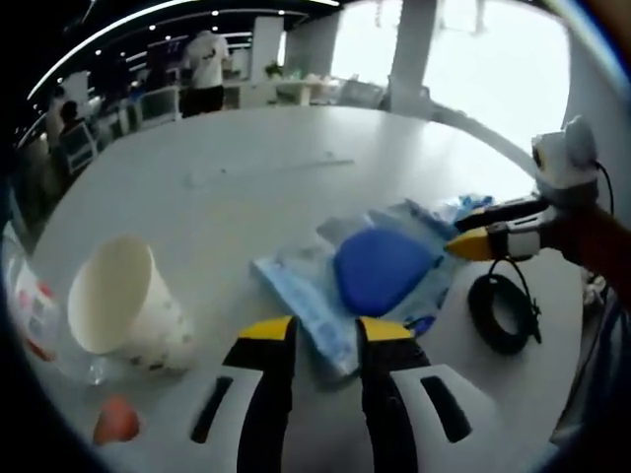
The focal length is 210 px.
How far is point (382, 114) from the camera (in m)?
0.906
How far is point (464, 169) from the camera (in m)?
0.487
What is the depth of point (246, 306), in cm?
14.9
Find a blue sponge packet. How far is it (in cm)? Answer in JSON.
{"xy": [380, 271], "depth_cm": 17.4}
